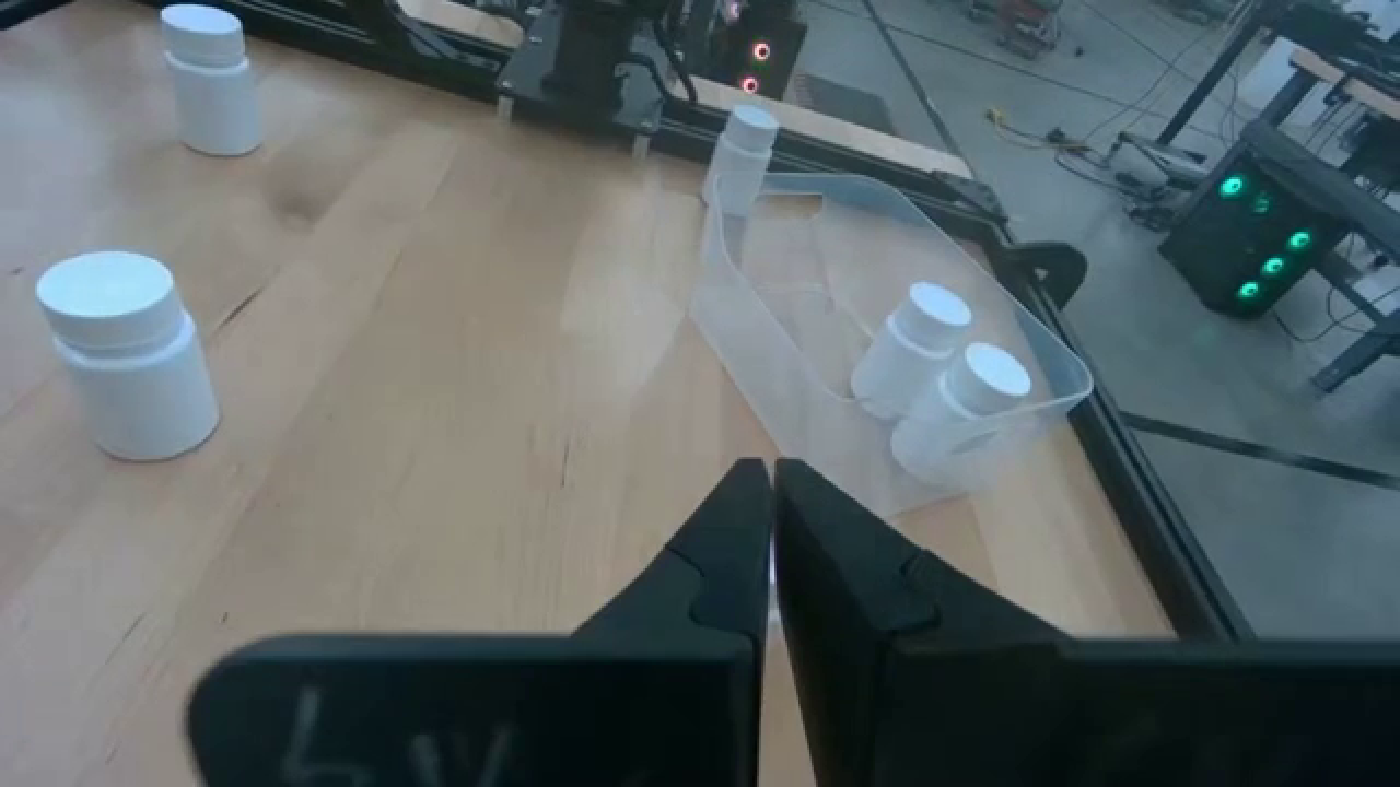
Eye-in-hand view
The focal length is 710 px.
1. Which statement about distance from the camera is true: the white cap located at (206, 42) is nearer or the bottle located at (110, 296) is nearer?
the bottle is nearer
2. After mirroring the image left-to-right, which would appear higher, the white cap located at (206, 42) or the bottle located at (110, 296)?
the white cap
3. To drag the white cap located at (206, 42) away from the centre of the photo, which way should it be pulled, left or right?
left
